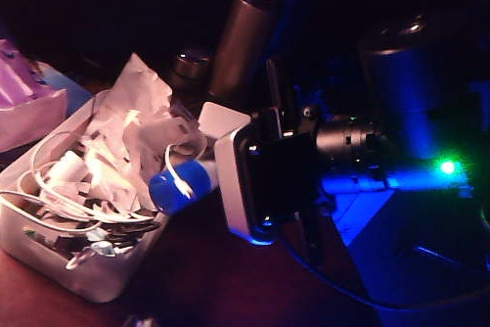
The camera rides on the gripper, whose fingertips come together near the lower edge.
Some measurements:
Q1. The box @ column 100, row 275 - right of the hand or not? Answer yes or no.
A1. no

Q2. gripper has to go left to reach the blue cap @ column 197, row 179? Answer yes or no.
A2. no

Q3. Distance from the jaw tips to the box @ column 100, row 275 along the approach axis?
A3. 23.7 centimeters

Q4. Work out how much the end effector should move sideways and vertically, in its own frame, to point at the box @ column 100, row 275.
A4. 7.2 centimeters to the left and 22.3 centimeters down

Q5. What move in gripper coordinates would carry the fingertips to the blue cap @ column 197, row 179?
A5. 1.7 centimeters to the right, 12.3 centimeters down and 24.6 centimeters forward

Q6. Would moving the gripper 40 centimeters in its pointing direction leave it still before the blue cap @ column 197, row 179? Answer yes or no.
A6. no

